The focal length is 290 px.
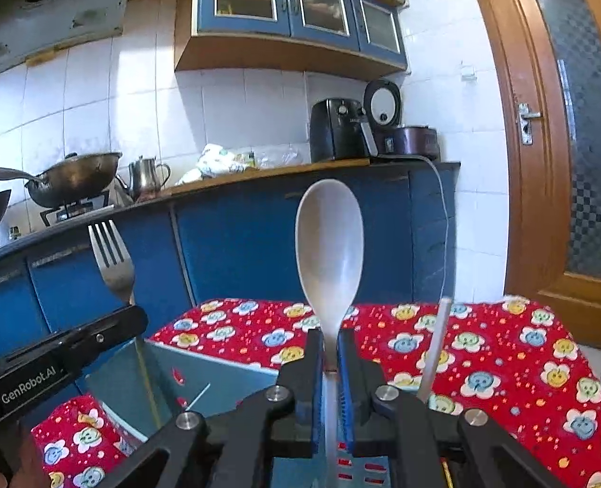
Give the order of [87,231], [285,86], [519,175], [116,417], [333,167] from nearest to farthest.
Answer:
[116,417] < [87,231] < [333,167] < [519,175] < [285,86]

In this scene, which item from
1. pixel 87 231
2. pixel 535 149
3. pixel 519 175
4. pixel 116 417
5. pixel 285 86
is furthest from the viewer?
pixel 285 86

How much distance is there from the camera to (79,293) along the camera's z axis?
0.497 metres

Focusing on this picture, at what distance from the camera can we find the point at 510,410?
16.4 centimetres

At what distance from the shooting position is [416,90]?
1.287 metres

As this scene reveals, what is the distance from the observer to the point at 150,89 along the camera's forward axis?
0.931m

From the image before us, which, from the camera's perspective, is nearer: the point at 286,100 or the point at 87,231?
the point at 87,231

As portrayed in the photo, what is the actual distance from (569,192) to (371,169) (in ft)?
2.770

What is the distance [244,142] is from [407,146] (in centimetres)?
71.1

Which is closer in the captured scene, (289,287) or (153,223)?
(153,223)

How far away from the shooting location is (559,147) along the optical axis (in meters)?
0.768

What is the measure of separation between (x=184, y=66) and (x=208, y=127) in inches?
11.53

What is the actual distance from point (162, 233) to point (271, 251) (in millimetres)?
286

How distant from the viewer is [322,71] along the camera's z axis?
1.289 meters

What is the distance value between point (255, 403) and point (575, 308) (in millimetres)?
1402

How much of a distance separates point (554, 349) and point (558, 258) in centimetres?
103.9

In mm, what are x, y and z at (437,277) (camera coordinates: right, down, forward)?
(648, 156, 1268)

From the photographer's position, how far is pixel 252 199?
708 millimetres

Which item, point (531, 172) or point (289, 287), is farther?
point (531, 172)

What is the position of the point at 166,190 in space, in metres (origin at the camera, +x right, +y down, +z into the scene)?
(-0.297, -0.121, 0.592)

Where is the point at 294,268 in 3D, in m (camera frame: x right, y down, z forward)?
(-0.018, 0.067, 0.804)

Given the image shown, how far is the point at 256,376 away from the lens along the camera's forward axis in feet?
0.460

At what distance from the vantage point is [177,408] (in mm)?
181
